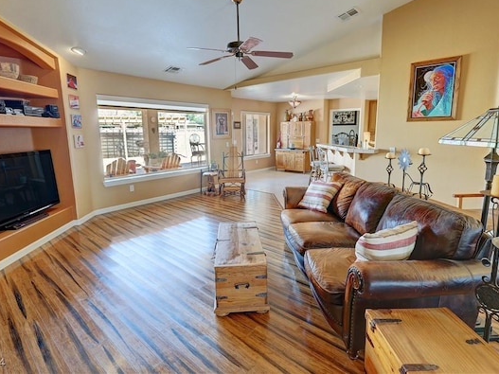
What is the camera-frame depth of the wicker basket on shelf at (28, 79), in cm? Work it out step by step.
Edges: (18, 76), (38, 80)
Actual span across the view ≈ 26.2 cm
Span in the image = sqrt((38 - 18)^2 + (80 - 76)^2) = 20 px
Focal length ≈ 260 px
Distance from the camera = focal length * actual span / span in the image = 260 * 26.2 / 20 = 340.6 cm
